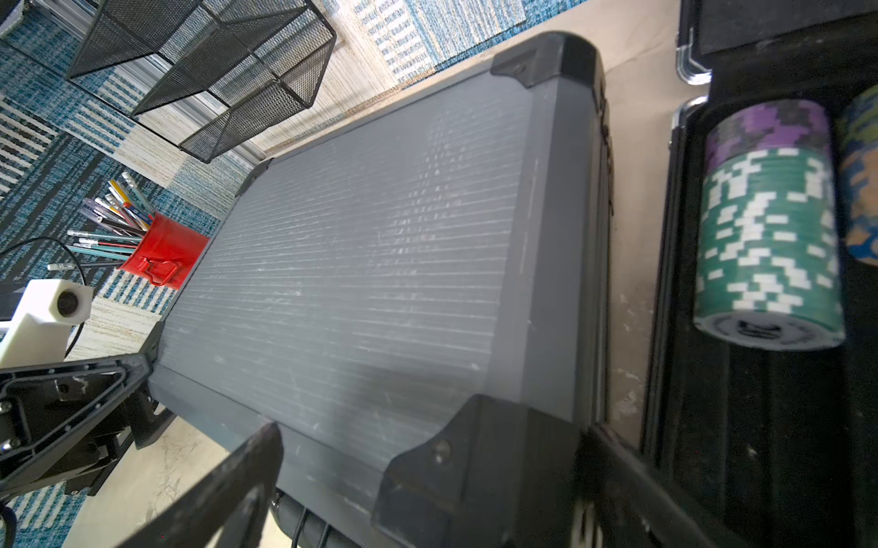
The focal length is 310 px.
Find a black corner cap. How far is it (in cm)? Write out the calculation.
Location: (556, 54)
Edges: (494, 58), (600, 61)
Size in pixels = √((600 − 494)² + (61 − 58)²) = 106 px
Physical size ≈ 5.1 cm
Distance = focal length × physical size ÷ size in pixels = 310 × 5.1 ÷ 106 = 14.9 cm
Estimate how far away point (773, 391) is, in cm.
12.4
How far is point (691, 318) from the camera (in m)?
0.137
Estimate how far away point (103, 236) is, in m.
0.441
